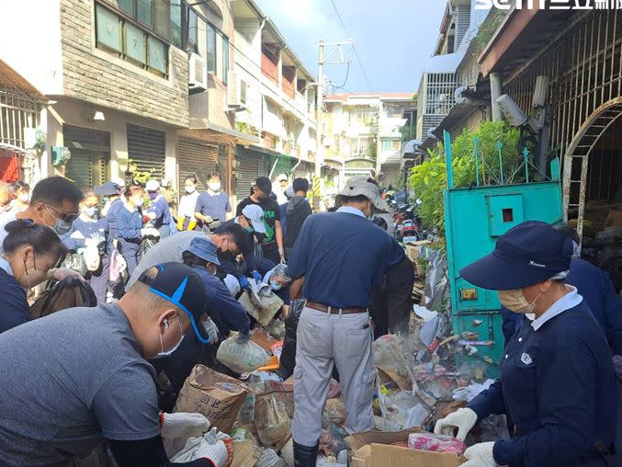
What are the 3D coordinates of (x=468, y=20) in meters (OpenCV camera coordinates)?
(5.34, -7.22, 17.03)

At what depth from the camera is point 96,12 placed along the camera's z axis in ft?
29.4

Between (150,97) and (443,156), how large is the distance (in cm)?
677

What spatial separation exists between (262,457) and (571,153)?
3.98 meters

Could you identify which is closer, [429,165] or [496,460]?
[496,460]

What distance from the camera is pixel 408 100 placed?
138ft

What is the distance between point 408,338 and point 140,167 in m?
8.38

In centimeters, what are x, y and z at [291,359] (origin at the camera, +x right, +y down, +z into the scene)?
(-18, 117, 459)

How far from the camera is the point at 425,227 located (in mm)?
9262

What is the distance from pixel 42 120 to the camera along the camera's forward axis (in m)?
8.11

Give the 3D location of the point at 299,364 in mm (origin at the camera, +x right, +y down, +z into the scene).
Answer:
(-73, 871, 3284)

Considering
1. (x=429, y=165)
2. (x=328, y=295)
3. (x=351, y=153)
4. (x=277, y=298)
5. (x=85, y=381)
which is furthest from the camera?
(x=351, y=153)

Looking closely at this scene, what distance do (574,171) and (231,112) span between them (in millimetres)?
13055

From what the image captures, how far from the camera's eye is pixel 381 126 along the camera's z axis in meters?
45.2

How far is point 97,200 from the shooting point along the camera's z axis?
6.93 meters

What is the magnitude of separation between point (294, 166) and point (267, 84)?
8.77 meters

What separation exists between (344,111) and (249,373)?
47.5 meters

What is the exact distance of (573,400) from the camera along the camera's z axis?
1555 millimetres

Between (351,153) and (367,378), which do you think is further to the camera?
(351,153)

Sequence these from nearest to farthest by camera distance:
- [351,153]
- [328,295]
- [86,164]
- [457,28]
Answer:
[328,295] → [86,164] → [457,28] → [351,153]

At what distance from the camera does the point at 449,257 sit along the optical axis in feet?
16.5

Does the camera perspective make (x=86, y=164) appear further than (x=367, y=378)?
Yes

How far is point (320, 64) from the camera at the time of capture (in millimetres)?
26457
